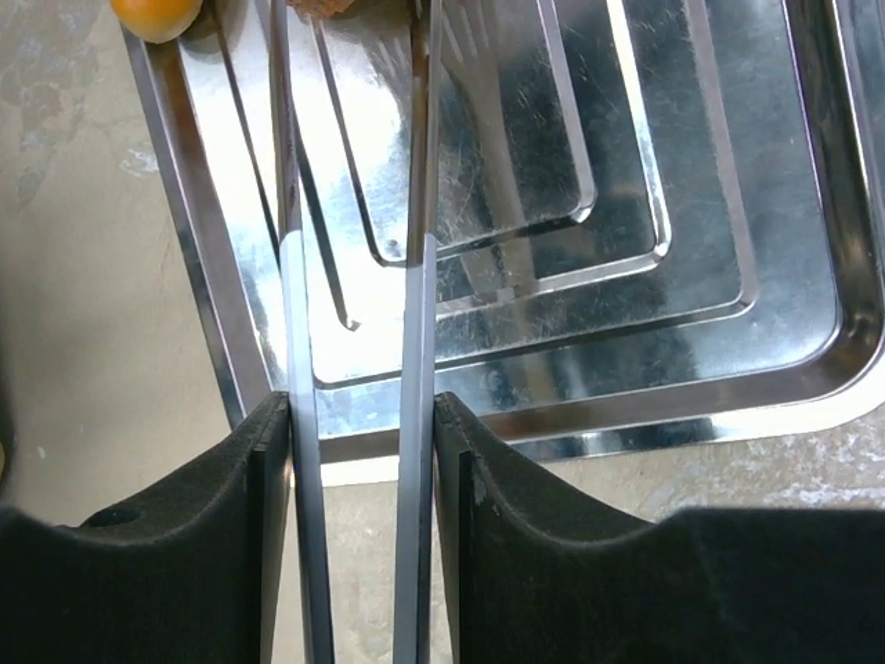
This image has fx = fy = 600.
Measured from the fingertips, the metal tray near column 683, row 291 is 0.128 metres away.
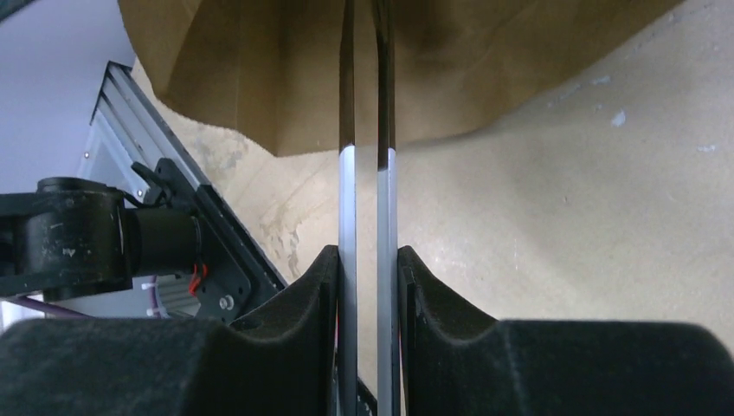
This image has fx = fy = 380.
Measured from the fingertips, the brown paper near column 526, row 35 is 0.151 metres away.
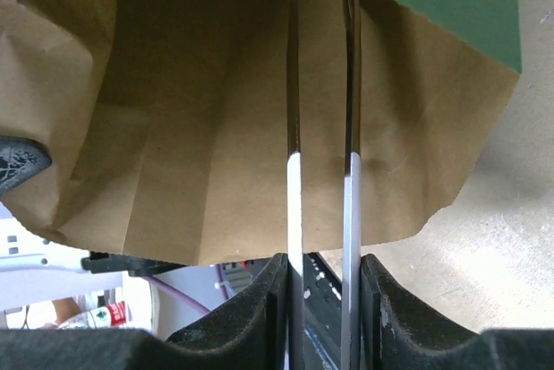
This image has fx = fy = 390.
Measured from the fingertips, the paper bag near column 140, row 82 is 0.124 metres away.
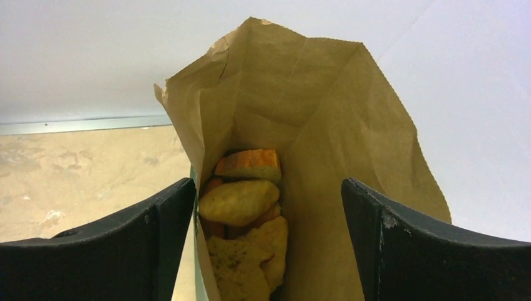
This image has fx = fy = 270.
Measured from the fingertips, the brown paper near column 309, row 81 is 0.119 metres away.
